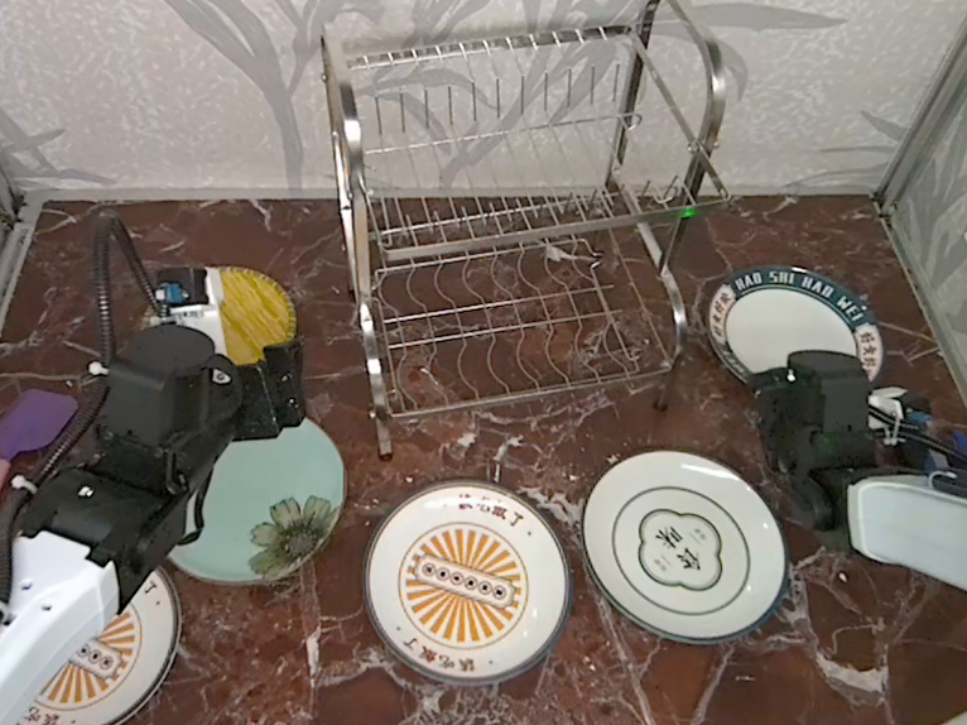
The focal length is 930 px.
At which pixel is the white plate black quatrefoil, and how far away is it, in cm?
(686, 547), 92.8 cm
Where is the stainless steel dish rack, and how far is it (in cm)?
(511, 231), 76.2 cm
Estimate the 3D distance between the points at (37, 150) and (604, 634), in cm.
90.9
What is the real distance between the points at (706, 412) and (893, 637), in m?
0.277
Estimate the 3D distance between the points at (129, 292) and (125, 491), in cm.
59.2
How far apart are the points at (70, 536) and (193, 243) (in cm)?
68.3
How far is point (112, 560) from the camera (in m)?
0.546
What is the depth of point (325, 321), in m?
1.112
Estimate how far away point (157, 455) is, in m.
0.600
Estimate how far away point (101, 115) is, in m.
1.182
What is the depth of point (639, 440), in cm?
101.1
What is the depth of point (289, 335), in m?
1.072
